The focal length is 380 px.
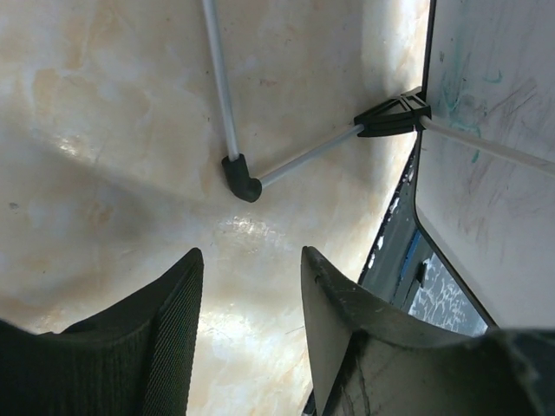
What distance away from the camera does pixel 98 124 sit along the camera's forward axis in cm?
12.2

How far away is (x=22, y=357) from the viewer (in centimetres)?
3.4

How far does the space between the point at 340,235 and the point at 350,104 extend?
3.42 inches

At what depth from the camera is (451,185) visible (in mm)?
216

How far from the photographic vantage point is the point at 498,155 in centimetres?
15.9

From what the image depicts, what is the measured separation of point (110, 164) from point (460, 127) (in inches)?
6.62

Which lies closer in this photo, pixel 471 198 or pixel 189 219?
pixel 189 219

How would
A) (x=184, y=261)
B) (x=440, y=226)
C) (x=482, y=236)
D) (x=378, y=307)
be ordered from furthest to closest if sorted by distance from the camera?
(x=440, y=226), (x=482, y=236), (x=184, y=261), (x=378, y=307)

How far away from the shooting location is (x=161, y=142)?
0.463 feet

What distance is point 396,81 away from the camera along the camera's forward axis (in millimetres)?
259

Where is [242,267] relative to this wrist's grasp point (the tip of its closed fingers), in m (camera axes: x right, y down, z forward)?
(-0.008, 0.012, 0.045)

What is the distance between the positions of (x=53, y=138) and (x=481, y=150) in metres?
0.168

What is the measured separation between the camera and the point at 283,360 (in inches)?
9.79

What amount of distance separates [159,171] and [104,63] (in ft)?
0.141

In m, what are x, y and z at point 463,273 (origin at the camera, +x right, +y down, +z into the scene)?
(0.104, 0.037, 0.216)

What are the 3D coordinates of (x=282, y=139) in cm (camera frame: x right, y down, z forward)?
(0.2, -3.5, 19.1)

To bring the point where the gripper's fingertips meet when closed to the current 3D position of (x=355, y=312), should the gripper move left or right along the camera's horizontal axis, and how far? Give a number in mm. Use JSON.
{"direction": "right", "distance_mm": 27}

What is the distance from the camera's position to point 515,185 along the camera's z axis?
161mm

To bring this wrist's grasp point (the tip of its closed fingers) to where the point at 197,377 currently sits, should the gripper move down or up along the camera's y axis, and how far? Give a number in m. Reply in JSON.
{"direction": "down", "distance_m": 0.069}

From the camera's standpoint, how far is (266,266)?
20.9 cm

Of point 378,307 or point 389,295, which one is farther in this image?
point 389,295

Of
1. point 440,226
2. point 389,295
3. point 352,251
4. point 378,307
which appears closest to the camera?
point 378,307

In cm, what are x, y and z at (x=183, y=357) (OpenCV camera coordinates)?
(-2.6, 4.1, 10.0)

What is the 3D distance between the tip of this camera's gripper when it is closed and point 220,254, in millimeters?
36

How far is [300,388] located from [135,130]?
0.228 metres

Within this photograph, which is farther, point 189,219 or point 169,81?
point 189,219

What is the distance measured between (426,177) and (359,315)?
0.620 feet
